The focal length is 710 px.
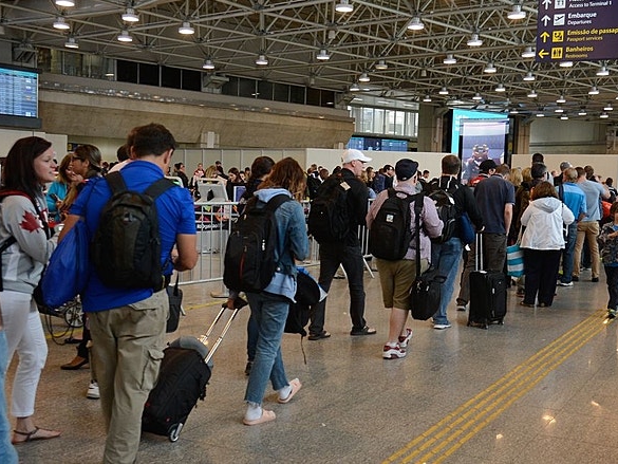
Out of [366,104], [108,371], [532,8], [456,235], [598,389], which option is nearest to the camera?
[108,371]

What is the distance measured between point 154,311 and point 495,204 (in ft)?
18.8

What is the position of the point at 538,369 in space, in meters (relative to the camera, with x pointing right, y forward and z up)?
(1.98, 6.04, -1.19)

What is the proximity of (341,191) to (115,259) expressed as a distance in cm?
367

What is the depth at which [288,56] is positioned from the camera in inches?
1129

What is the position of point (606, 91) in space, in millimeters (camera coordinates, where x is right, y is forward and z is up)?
(13717, 32044, 6477)

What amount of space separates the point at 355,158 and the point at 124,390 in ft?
13.2

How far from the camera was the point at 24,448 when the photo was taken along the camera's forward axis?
164 inches

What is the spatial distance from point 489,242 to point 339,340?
249 centimetres

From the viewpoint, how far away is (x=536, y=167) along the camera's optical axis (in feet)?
29.9

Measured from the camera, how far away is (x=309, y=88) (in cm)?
3306

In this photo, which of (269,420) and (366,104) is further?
(366,104)

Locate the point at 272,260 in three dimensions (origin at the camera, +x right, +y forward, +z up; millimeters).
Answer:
(-223, 4342, -173)

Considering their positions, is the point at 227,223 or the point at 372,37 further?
the point at 372,37

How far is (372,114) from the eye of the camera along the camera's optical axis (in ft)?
135

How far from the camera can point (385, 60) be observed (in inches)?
1046

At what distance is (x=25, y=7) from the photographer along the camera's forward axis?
19.5 m

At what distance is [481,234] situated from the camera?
8816 millimetres

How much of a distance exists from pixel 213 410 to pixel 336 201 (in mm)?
2460

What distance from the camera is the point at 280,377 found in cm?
495

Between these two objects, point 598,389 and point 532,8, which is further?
point 532,8

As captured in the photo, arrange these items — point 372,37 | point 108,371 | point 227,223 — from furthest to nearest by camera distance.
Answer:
1. point 372,37
2. point 227,223
3. point 108,371

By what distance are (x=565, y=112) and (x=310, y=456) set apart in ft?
137
